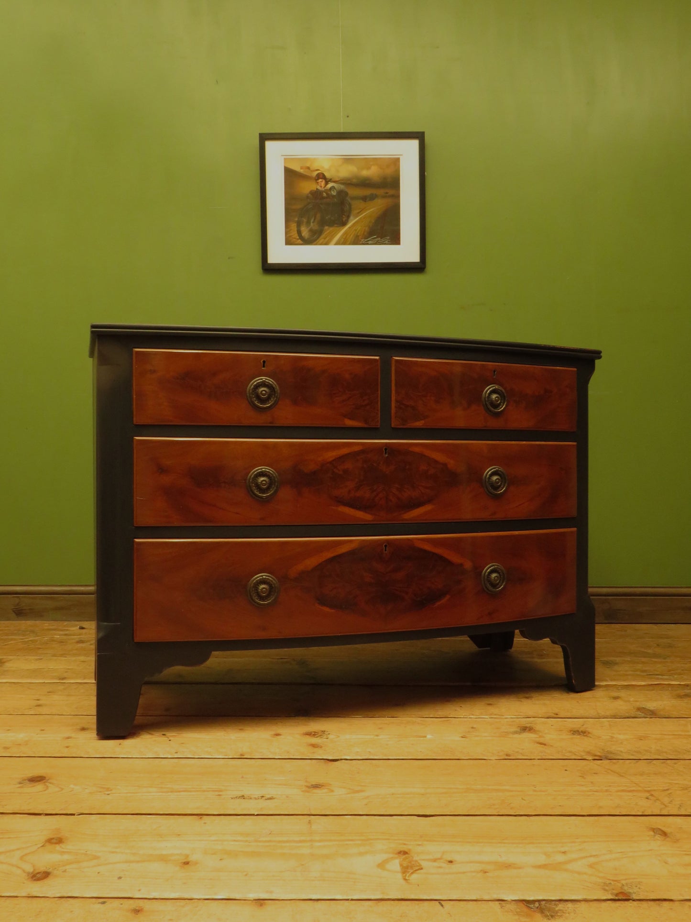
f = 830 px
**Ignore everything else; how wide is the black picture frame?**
0.41 meters.

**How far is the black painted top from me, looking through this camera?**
1.72 meters.

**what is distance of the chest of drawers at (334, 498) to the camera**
1.72 meters.

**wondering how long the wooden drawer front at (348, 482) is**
0.91 meters.

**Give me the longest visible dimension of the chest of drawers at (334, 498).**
1.00 meters.

